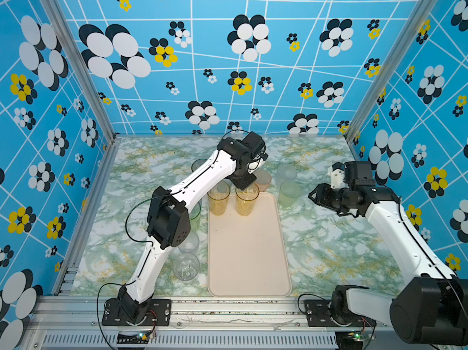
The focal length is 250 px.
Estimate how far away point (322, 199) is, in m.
0.74
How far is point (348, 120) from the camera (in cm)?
119.9
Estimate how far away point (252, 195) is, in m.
0.93
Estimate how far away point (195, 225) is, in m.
0.87
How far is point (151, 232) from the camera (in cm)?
59.6
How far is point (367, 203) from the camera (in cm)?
56.6
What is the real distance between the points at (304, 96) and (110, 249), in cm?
99.8
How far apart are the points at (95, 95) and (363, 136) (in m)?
1.24
